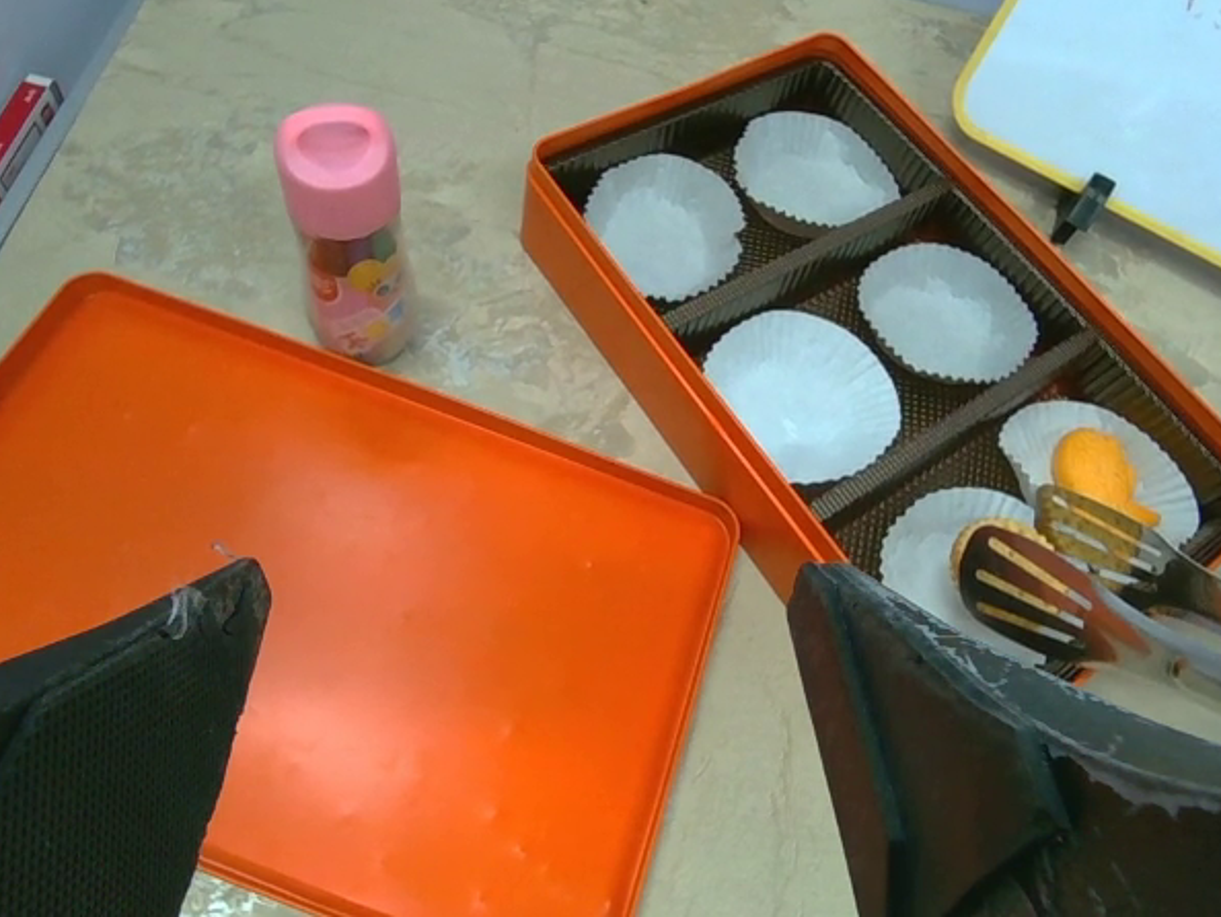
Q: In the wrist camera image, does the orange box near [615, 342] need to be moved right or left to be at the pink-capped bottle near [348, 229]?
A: Left.
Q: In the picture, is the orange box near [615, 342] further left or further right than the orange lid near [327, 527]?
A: Right.
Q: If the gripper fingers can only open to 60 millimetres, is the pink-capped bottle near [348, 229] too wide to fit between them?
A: No.
